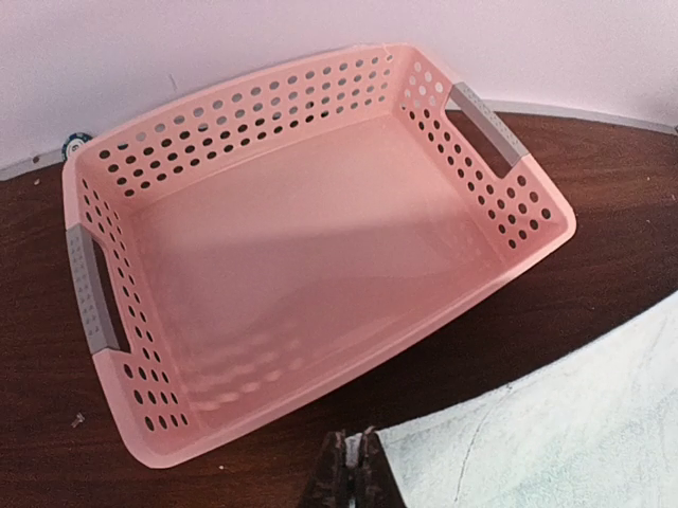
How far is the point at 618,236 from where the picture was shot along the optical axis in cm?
31.1

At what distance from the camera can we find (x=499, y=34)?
0.295 meters

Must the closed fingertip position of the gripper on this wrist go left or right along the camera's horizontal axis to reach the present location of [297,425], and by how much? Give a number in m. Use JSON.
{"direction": "left", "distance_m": 0.035}

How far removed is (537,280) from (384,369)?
156 millimetres

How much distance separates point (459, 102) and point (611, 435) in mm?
293

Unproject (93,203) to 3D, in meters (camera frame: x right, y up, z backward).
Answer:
(-0.171, 0.041, -0.196)

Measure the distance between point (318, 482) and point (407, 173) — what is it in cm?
27.2

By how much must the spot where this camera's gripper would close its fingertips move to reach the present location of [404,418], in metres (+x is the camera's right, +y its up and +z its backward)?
(0.037, -0.052, -0.133)

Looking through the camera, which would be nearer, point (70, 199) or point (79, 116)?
point (70, 199)

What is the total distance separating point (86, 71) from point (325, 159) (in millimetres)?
249

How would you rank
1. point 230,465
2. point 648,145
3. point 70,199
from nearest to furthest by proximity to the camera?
1. point 70,199
2. point 230,465
3. point 648,145

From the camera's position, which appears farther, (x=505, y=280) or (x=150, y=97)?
(x=150, y=97)

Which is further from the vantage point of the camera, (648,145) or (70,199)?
(648,145)

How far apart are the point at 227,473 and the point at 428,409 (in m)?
0.145

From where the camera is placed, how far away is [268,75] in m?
0.236

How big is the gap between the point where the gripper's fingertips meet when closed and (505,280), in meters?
0.132

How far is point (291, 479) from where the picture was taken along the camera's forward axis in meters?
0.203

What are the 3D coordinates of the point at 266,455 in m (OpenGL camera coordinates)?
(-0.053, -0.126, -0.208)

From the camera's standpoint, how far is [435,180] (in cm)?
30.1

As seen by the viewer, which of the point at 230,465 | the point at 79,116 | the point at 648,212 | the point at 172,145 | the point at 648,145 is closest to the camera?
the point at 230,465

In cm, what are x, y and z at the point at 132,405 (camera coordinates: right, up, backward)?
(-10.2, -6.7, -14.0)

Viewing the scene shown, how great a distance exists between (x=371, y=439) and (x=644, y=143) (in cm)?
59.0

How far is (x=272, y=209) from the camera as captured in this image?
27.3 centimetres

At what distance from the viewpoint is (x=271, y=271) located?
0.254m

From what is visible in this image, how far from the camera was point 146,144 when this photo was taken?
0.221 m

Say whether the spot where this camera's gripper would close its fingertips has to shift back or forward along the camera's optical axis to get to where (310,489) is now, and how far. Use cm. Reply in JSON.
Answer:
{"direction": "back", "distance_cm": 2.8}

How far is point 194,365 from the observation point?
0.221m
